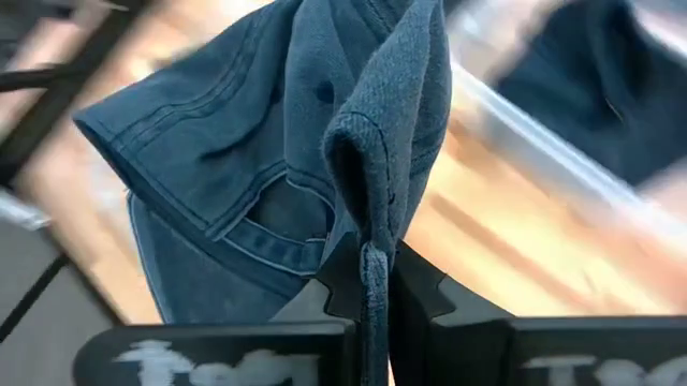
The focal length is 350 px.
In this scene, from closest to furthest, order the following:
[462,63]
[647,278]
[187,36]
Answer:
[647,278], [462,63], [187,36]

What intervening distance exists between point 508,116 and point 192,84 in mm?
367

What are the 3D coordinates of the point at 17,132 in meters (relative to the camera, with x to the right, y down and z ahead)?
(-0.567, -0.104, 0.608)

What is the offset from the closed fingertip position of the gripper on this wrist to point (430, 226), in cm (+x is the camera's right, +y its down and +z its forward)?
(9.6, 2.3, 31.4)

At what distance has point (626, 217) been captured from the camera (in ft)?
1.245

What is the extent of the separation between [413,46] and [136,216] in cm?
14.6

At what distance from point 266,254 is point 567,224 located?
0.362 metres

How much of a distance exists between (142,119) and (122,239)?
1.440 ft

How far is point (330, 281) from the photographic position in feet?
0.240

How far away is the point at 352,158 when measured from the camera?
0.086m

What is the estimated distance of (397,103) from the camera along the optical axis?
3.65 inches

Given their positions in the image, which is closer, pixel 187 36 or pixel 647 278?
pixel 647 278

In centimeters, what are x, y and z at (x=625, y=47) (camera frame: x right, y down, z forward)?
(32.7, -16.7, 40.2)

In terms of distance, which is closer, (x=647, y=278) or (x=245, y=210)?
(x=245, y=210)

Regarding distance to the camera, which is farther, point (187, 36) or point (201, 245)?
point (187, 36)

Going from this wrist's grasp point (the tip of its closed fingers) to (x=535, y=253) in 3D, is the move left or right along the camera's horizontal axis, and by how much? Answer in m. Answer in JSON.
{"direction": "right", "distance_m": 0.203}

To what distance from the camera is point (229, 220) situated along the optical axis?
6.83 inches

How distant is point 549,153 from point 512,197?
6.5 cm

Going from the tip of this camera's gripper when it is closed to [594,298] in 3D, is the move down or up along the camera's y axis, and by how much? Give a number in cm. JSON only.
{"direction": "down", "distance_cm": 9.7}

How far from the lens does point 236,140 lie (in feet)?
0.585

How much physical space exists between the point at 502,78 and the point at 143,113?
0.406m

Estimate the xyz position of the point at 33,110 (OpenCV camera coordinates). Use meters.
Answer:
(-0.534, -0.140, 0.603)

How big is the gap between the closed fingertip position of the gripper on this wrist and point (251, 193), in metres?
0.090

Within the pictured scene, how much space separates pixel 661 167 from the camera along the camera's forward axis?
14.75 inches

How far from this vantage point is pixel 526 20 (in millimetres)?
445

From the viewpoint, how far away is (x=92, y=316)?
0.509 m

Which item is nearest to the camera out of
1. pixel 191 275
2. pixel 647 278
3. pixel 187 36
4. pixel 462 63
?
pixel 191 275
